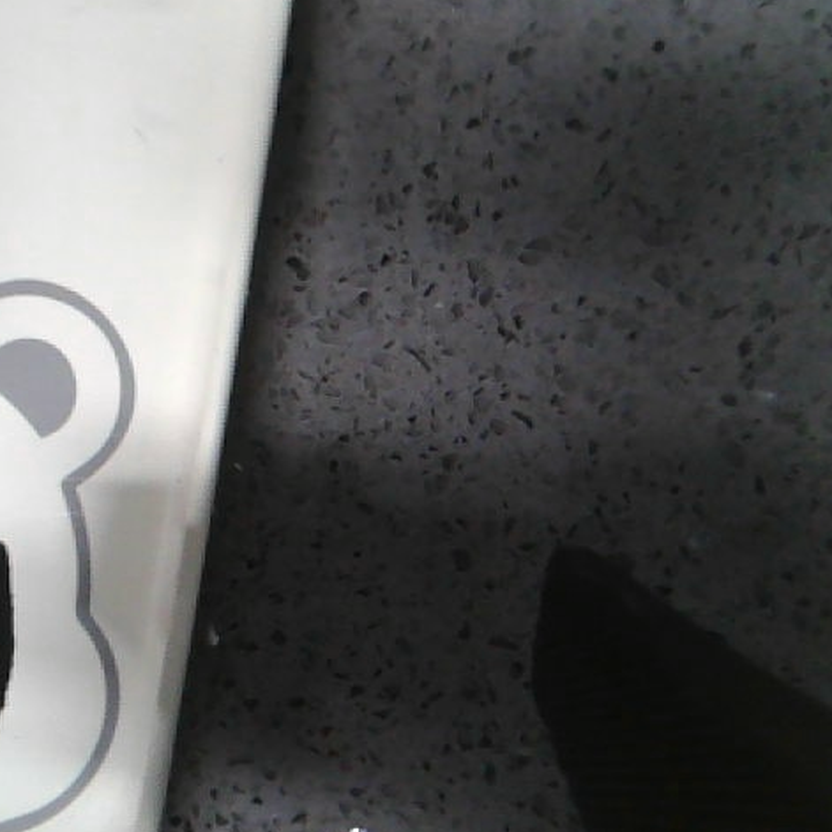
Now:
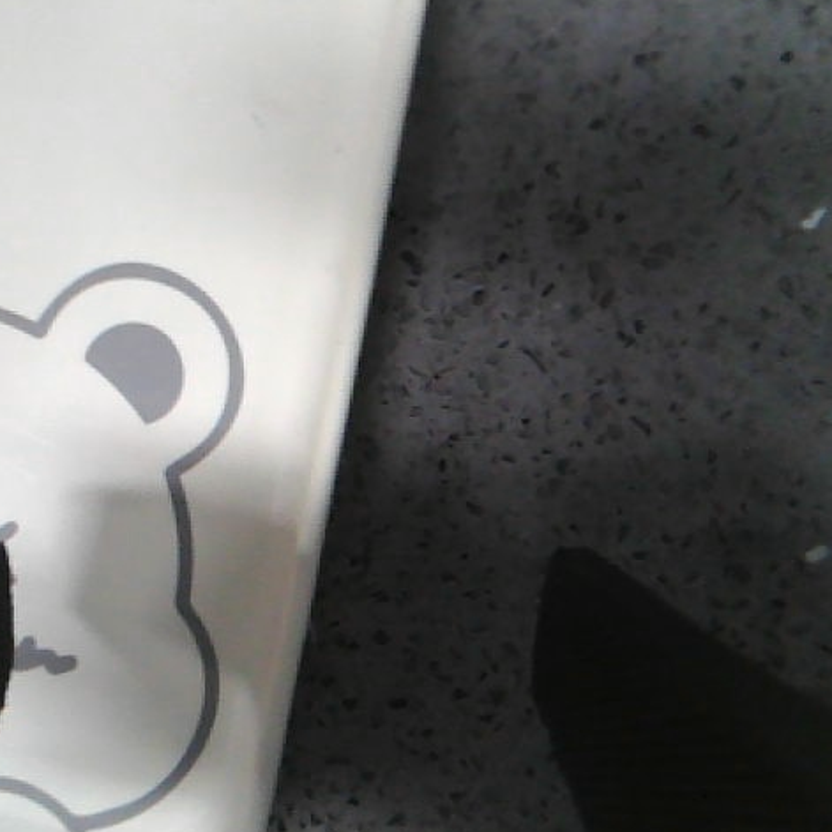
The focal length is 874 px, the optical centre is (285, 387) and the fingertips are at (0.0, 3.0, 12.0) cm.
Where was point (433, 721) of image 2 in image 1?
[332, 719]
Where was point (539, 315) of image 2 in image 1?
[422, 314]
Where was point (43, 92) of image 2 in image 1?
out of view
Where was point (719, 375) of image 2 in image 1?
[598, 367]
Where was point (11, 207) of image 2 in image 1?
out of view
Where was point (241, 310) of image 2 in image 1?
[128, 321]
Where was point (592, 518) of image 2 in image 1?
[479, 512]
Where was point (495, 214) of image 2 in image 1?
[376, 217]
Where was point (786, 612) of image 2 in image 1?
[673, 598]
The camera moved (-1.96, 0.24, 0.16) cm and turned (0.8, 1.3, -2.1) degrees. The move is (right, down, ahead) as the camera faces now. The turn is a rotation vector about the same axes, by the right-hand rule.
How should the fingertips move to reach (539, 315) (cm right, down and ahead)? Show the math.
Match in image 1: (422, 314)
Lens distortion: small
Without the rotation = (422, 314) rotated by (-0.8, -1.3, 2.1) degrees = (404, 331)
Parallax in x = 404 − 539 = -135 px
Pixels from centre = 404 − 285 = 119 px
Depth = (focal length × move right − pixels from centre × move ahead) / parallax = (874 × (-1.96) − 119 × 0.16) / (-135) = (-1713.04 − 19.04) / (-135) = -1732.08 / (-135) = 12.8 cm
Right of the camera = (x − centre x) × depth / focal length = (539 − 285) × 12.8 / 874 = 3.7 cm
Down from the camera = (y − centre y) × depth / focal length = (315 − 387) × 12.8 / 874 = -1.1 cm
From the fingertips = (right, down, depth) − fingertips = (3.7, -1.1, 12.8) − (0.0, 3.0, 12.0) = (3.7, -4.1, 0.8) cm
Would the fingertips close on that exact spot? no
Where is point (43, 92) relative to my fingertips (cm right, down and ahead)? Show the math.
Match in image 1: out of view, so can't triangulate
Estimated depth ≈ 13.7 cm
Right of the camera = (x − centre x) × depth / focal length = (43 − 285) × 13.7 / 874 = -3.8 cm
Down from the camera = (y − centre y) × depth / focal length = (92 − 387) × 13.7 / 874 = -4.6 cm
From the fingertips = (right, down, depth) − fingertips = (-3.8, -4.6, 13.7) − (0.0, 3.0, 12.0) = (-3.8, -7.6, 1.7) cm
Would the fingertips close on that exact spot? no
